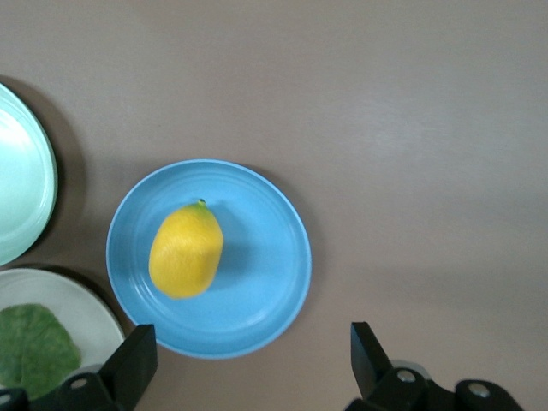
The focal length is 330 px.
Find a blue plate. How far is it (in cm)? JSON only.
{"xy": [255, 295], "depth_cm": 33.4}
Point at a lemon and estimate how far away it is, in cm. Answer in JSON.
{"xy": [187, 244], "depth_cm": 27.8}
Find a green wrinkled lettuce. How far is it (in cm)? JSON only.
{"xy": [38, 351], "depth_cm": 34.7}
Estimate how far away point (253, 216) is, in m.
0.33
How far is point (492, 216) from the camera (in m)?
0.32
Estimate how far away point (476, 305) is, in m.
0.33
